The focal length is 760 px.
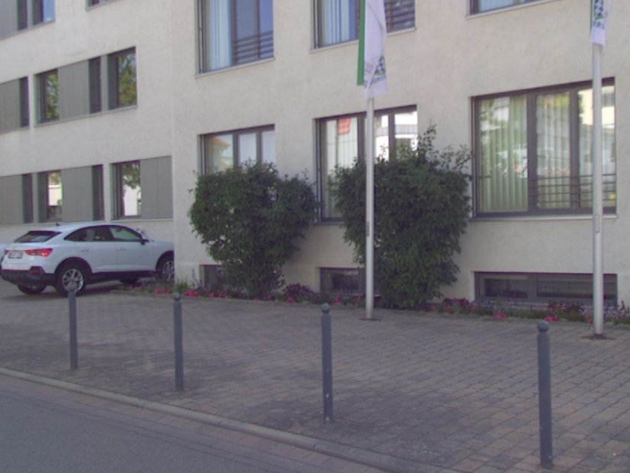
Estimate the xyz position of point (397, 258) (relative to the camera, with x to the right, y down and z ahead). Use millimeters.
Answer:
(1270, 313, 11472)

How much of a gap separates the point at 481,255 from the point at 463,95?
2.55m

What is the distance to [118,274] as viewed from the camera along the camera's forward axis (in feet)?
55.9

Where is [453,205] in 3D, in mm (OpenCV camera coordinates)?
(2098, -445, 11336)

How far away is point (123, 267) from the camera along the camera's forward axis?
17.3 metres

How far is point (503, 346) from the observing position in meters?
8.74

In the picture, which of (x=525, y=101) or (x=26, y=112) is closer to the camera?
(x=525, y=101)

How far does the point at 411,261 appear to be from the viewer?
1120 cm

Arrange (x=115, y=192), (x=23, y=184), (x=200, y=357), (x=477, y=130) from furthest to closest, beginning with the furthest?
(x=23, y=184) > (x=115, y=192) > (x=477, y=130) > (x=200, y=357)

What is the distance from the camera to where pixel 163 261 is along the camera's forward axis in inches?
714

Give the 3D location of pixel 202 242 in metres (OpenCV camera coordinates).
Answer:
(-2.45, 0.14, 16.57)

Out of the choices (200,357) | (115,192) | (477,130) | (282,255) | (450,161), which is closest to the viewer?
(200,357)

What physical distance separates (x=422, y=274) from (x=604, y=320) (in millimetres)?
2727

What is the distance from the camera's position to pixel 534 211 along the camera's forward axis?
11.8m

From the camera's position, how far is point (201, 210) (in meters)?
13.8

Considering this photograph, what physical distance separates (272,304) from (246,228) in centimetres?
143

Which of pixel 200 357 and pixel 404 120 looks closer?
pixel 200 357

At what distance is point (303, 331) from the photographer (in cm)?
1048

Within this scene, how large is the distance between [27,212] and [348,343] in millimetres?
20258

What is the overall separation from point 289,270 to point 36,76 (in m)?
15.1

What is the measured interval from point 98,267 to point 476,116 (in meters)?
8.96

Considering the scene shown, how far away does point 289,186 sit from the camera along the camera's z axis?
13.3 metres

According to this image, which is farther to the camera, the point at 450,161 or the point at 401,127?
the point at 401,127
